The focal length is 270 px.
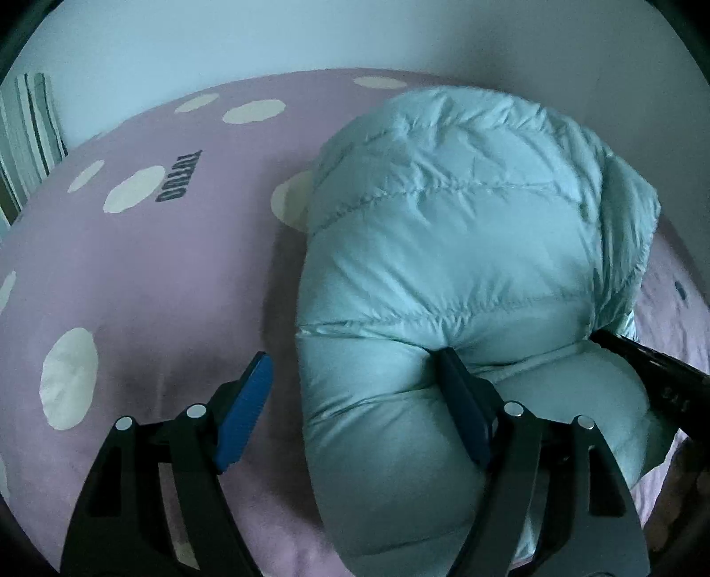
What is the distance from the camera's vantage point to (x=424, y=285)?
0.102 m

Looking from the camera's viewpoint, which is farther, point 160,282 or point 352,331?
point 160,282

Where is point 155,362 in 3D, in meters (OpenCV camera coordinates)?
(-0.120, 0.044, 0.133)

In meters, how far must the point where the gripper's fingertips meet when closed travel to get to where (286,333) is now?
0.044

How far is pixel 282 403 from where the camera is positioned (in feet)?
0.422

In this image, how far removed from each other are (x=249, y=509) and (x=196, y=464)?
8.0 centimetres

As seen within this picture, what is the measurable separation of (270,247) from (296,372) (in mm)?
91

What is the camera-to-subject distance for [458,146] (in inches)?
4.13

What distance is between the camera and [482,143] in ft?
0.340

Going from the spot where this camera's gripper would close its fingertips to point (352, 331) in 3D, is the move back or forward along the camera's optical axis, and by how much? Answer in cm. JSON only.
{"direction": "back", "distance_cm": 2.7}

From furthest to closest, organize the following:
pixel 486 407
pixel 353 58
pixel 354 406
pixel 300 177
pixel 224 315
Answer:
1. pixel 353 58
2. pixel 300 177
3. pixel 224 315
4. pixel 354 406
5. pixel 486 407

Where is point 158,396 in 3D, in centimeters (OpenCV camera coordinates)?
(-11.2, 6.1, 12.1)

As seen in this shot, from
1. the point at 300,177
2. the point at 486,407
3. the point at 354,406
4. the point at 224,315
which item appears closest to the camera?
the point at 486,407

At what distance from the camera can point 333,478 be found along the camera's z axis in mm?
80

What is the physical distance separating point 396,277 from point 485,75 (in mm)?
774

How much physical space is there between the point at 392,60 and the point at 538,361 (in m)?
0.698

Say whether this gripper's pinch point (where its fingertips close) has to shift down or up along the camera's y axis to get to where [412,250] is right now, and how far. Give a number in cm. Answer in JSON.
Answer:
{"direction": "up", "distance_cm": 5.0}

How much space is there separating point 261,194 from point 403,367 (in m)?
0.189

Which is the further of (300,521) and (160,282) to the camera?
(160,282)

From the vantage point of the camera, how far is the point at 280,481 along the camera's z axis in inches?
4.17

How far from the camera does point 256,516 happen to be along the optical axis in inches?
3.66

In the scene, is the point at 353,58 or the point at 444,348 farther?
the point at 353,58

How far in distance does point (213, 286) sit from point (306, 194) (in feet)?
0.351

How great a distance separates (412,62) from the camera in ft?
1.604

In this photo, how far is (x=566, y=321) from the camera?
102mm

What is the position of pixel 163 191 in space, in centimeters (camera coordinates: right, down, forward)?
(-20.0, -10.4, 22.8)

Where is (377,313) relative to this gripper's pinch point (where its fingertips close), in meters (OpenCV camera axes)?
(0.010, -0.026, -0.027)
